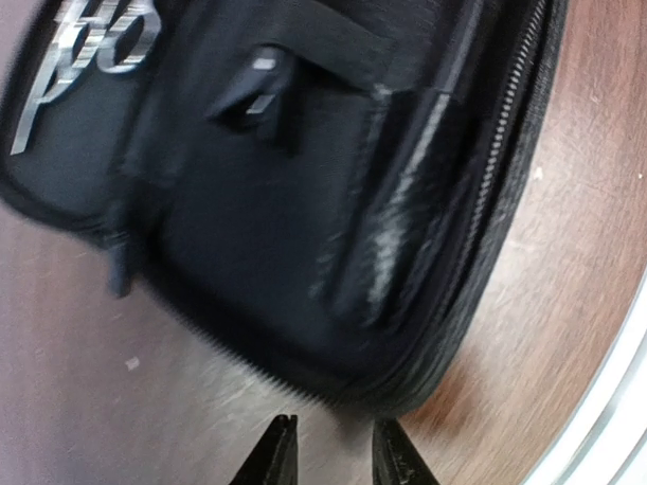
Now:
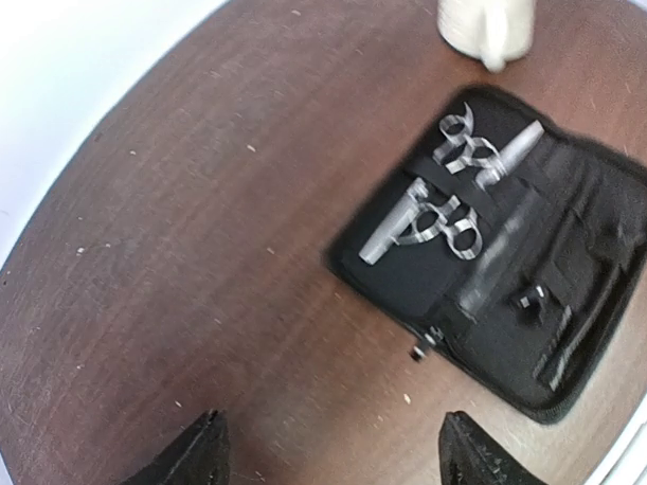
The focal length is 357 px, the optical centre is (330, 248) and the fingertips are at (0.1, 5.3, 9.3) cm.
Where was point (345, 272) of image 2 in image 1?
[6, 185]
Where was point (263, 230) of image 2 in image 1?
out of view
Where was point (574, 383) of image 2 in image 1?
[435, 297]
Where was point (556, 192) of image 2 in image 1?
out of view
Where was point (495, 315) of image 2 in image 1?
[206, 156]
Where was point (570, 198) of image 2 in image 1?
out of view
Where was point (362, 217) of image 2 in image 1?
[11, 95]
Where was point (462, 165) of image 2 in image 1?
out of view
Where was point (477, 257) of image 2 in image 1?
[150, 59]
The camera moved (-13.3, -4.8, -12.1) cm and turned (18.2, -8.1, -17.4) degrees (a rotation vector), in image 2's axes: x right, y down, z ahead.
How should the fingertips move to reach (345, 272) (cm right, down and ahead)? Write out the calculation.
In image 1: (6, 185)
Lens distortion: too large to triangulate
Depth by eye: about 26.7 cm
Right of the camera = (x - centre x) * depth / focal length = (345 - 330) * 26.7 / 357 = 1.1 cm
Down from the camera = (y - centre y) * depth / focal length = (272 - 248) * 26.7 / 357 = 1.8 cm
From the fingertips = (right, down, depth) - fingertips = (1.1, 1.8, 26.7) - (0.1, 5.3, 9.3) = (1.0, -3.5, 17.4) cm
Between the fingers? no
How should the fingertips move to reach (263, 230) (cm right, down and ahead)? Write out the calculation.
In image 1: out of view, so can't triangulate
Depth by eye: about 30.6 cm
Right of the camera: about -5.9 cm
Down from the camera: about -1.5 cm
From the fingertips = (right, down, depth) - fingertips = (-5.9, -1.5, 30.6) - (0.1, 5.3, 9.3) = (-6.0, -6.8, 21.3) cm
Between the fingers? no
